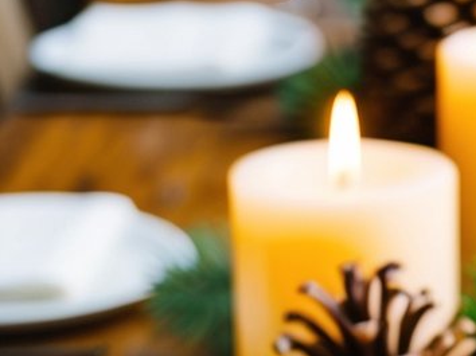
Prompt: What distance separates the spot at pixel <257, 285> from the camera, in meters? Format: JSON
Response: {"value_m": 0.95}

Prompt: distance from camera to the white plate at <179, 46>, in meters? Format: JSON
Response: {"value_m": 1.65}

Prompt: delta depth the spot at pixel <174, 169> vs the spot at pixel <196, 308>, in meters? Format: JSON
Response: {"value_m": 0.30}

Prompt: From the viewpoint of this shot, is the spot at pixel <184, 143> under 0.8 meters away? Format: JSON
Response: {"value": false}

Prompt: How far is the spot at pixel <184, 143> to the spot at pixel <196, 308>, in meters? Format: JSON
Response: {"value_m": 0.38}

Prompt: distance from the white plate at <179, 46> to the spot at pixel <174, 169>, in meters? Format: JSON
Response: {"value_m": 0.23}

